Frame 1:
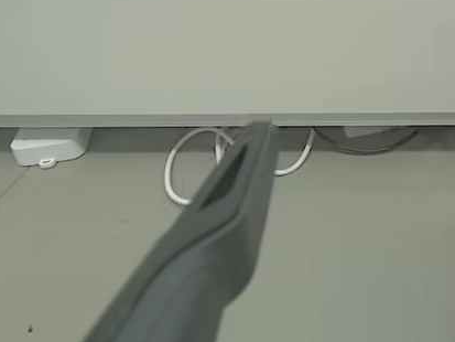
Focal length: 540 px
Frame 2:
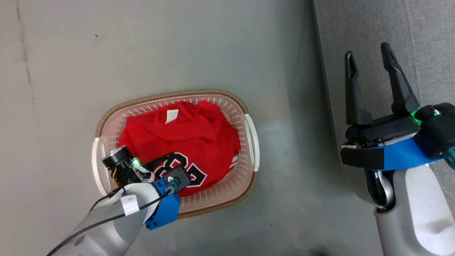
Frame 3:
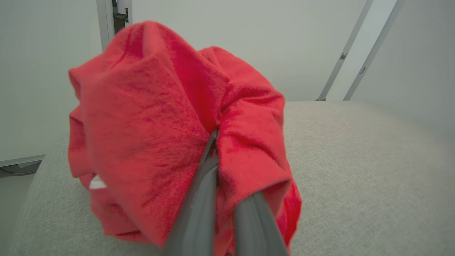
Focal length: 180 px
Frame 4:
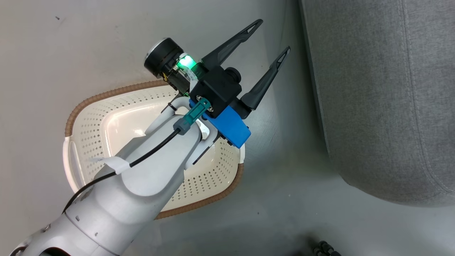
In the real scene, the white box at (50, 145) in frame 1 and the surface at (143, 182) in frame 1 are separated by one hundred fifty-six millimetres, point to point.
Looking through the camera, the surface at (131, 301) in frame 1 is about seventy-eight millimetres away.
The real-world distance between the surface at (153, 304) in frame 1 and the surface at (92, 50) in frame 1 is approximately six hundred eighty-four millimetres.
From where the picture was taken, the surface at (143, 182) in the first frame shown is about seven hundred eighty-eight millimetres away.
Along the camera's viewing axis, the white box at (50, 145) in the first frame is eight hundred fifty-three millimetres out.
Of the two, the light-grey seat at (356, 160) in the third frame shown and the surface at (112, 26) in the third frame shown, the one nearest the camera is the light-grey seat at (356, 160) in the third frame shown.
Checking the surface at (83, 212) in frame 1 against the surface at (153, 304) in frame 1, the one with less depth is the surface at (153, 304) in frame 1.
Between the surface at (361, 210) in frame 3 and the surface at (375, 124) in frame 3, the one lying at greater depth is the surface at (375, 124) in frame 3.
